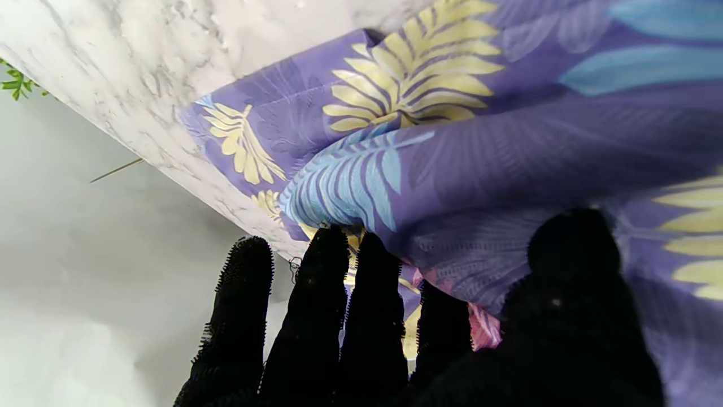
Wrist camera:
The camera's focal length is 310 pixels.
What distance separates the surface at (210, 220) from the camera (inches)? Somewhere near 24.0 inches.
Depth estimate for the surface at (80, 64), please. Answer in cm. Roughly 26.9 centimetres from the viewpoint.
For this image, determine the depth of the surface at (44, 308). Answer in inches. Approximately 17.0 inches.
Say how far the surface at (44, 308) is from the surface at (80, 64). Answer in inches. 14.8 inches
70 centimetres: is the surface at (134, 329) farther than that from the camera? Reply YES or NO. NO
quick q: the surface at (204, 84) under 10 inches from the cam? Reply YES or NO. YES
